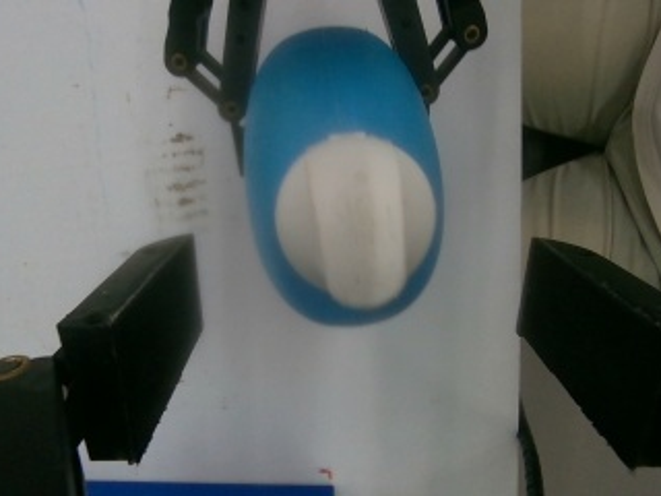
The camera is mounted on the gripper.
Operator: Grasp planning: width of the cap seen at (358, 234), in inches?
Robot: The true width of the cap seen at (358, 234) is 1.3 in.
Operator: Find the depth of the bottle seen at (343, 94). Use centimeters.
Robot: The distance between the lens and the bottle seen at (343, 94) is 10.8 cm.
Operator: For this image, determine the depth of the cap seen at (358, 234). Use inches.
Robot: The distance from the camera to the cap seen at (358, 234) is 3.5 in.
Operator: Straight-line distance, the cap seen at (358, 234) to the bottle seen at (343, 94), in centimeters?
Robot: Going straight from the cap seen at (358, 234) to the bottle seen at (343, 94) covers 4.0 cm.
